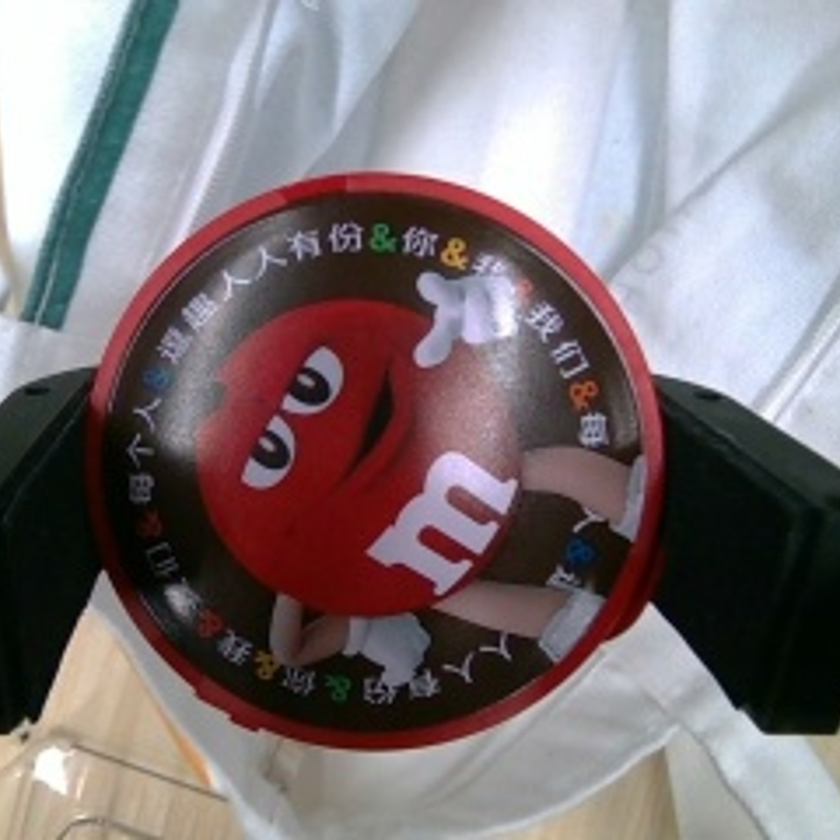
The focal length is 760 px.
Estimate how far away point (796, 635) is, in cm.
6.3
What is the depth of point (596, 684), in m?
0.197
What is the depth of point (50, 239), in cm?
16.9
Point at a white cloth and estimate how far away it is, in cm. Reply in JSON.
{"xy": [775, 152], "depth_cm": 19.6}
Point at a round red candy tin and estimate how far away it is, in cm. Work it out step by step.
Position in the image: (372, 421)
Edge pixels: (374, 176), (374, 747)
Apparent size = 747 - 176 = 571 px
Actual size ≈ 5.9 cm
Distance = focal length × actual size / apparent size = 760 × 5.9 / 571 = 7.9 cm
